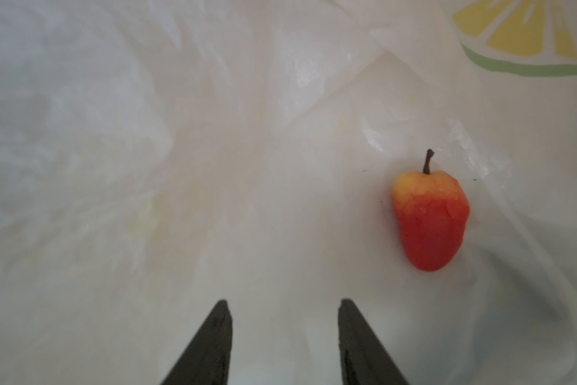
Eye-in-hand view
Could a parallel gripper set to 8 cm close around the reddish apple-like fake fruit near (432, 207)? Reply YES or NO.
YES.
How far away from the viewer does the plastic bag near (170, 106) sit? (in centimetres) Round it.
22 cm.
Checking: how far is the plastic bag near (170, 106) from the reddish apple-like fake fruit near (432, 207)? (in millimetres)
216 mm.
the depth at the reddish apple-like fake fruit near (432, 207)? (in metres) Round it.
0.19 m.
